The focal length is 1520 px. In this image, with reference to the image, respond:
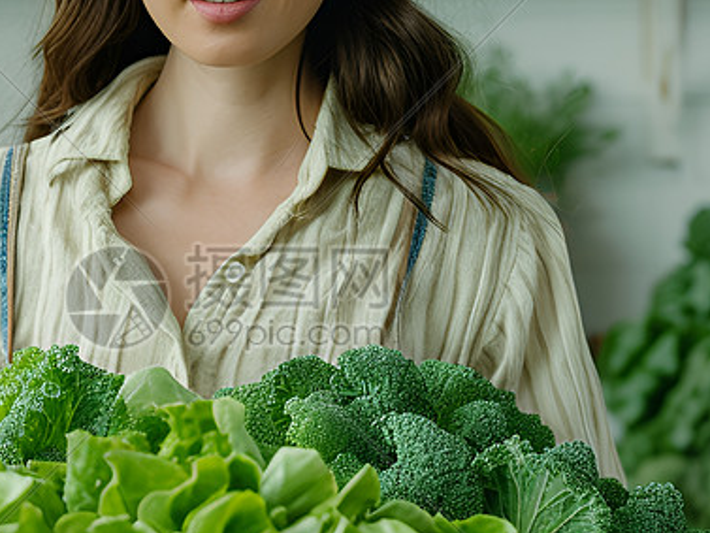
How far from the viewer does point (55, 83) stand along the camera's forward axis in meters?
0.92

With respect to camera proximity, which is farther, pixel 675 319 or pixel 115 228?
pixel 675 319

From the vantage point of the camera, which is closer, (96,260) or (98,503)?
(98,503)

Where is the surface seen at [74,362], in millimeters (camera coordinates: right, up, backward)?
(-123, -42, -659)

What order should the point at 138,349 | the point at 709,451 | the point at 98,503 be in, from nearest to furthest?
the point at 98,503 → the point at 138,349 → the point at 709,451

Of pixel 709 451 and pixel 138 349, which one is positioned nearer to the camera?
pixel 138 349

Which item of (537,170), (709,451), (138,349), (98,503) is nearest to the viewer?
(98,503)

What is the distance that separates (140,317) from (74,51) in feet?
0.62

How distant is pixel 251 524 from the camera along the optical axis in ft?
1.84

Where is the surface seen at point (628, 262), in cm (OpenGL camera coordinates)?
(35, 0, -198)

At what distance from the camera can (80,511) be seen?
57 cm

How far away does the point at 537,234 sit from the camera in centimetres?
89

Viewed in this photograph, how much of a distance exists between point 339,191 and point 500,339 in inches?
4.8

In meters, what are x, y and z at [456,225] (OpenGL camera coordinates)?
(0.06, 0.02, -0.87)

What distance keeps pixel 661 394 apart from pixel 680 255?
10.9 inches

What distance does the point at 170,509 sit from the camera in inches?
22.3

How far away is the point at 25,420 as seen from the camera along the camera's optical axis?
2.08ft

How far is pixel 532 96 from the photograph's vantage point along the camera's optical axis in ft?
6.14

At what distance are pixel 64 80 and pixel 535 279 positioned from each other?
1.00ft

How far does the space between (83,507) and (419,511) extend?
13 centimetres

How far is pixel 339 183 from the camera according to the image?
869 millimetres

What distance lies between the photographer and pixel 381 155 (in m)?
0.86

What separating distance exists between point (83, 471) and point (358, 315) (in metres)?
0.28
